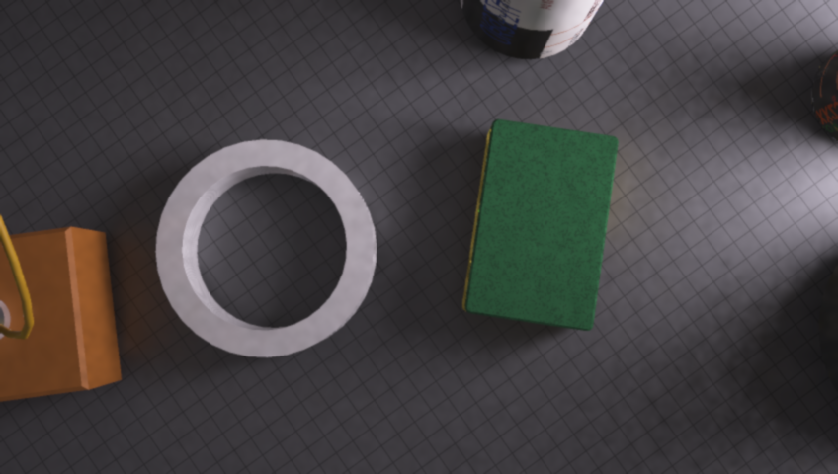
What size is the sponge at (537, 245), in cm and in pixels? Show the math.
Actual size ≈ 8.9 cm
Edges: (526, 321), (555, 127)
Size in pixels = √((555 - 526)² + (321 - 127)²) = 196 px
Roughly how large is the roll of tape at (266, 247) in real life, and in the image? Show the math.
Actual size ≈ 10.0 cm
Edges: (167, 297), (362, 199)
Size in pixels = √((362 - 167)² + (297 - 199)²) = 218 px
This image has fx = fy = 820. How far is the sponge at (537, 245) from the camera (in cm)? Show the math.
Distance from the camera = focal length × actual size / size in pixels = 820 × 8.9 / 196 = 37.2 cm
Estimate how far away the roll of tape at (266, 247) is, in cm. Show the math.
Distance from the camera = focal length × actual size / size in pixels = 820 × 10.0 / 218 = 37.6 cm
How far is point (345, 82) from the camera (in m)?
0.406
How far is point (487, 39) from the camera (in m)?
0.390
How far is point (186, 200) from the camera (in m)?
0.379
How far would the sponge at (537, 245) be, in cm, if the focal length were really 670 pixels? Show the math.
Distance from the camera = focal length × actual size / size in pixels = 670 × 8.9 / 196 = 30.4 cm
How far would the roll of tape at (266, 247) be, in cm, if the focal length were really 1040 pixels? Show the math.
Distance from the camera = focal length × actual size / size in pixels = 1040 × 10.0 / 218 = 47.7 cm
